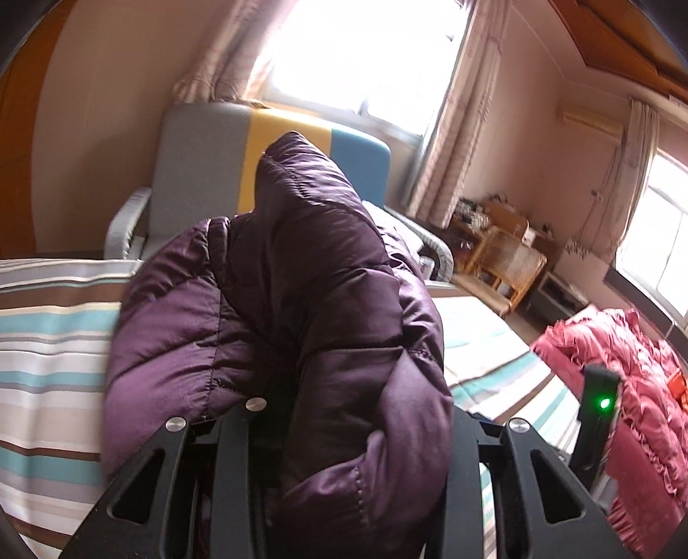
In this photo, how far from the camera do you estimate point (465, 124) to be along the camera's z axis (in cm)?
137.7

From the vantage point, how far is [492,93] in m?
1.271

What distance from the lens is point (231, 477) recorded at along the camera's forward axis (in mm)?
46

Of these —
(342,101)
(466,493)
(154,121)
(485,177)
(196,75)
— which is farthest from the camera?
(485,177)

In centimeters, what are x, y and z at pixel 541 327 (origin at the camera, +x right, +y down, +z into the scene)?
(174.0, 40.5, 189.6)

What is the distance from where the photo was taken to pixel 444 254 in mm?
1085

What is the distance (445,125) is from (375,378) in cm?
173.5

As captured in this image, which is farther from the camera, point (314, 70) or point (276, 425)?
point (314, 70)

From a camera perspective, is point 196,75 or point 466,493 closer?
point 466,493

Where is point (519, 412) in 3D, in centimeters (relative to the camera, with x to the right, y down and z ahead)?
(26.8, 19.9, 31.4)

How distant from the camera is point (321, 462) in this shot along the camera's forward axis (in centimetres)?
6.0

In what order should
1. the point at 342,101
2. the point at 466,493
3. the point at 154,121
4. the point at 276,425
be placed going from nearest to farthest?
the point at 466,493 → the point at 276,425 → the point at 154,121 → the point at 342,101

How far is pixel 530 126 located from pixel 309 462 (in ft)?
9.595

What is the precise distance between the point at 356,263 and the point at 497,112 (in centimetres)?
241.8

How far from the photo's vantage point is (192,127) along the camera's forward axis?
31.96 inches

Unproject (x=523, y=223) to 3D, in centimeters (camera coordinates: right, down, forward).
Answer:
(138.8, -44.9, 174.8)

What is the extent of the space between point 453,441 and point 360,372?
0.034 m

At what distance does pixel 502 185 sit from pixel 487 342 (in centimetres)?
220.2

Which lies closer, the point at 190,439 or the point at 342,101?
the point at 190,439

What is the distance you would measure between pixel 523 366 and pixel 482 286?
3.396ft

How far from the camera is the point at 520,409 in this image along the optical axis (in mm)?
321

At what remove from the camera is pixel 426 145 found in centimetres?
149.1

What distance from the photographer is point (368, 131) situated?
1.451 metres
